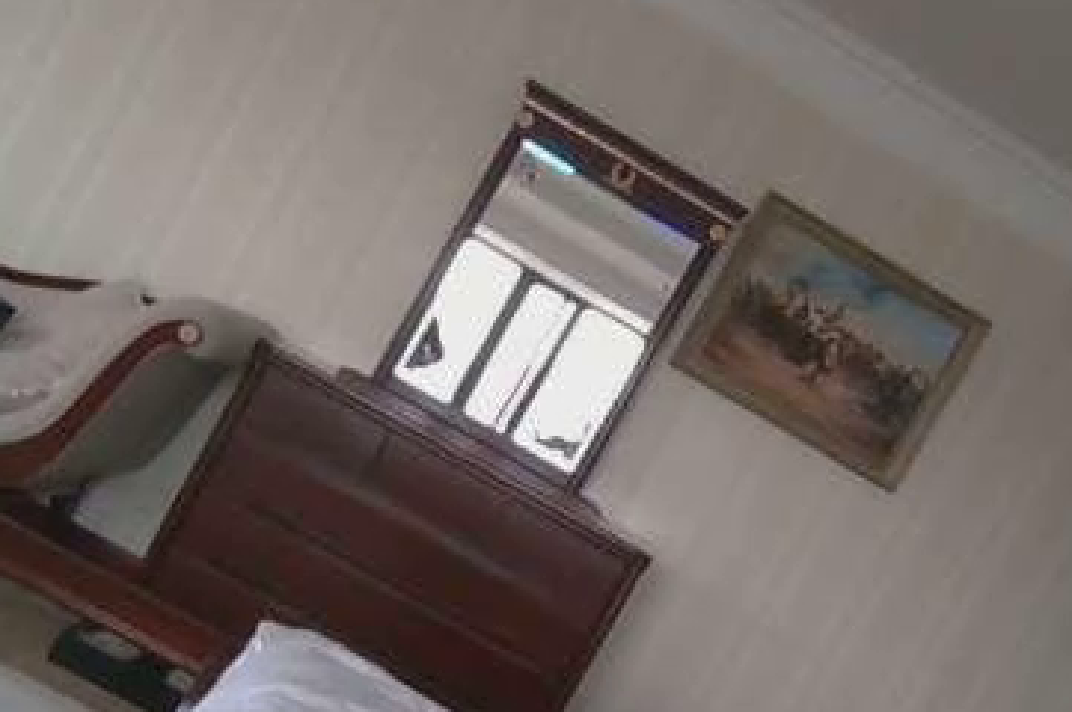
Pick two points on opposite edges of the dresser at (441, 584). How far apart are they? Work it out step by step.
True span: about 112.8 cm
Opposite edges: (203, 457), (588, 663)
Span in the image = sqrt((588 - 203)^2 + (663 - 457)^2) = 437 px
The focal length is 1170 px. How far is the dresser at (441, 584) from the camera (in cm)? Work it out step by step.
Depth = focal length * true span / span in the image = 1170 * 112.8 / 437 = 302.0 cm
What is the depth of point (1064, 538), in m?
3.712
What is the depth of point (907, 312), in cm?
359.0
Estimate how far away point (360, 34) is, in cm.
338.0
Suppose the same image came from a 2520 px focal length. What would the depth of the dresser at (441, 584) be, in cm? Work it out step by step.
Depth = focal length * true span / span in the image = 2520 * 112.8 / 437 = 650.5 cm
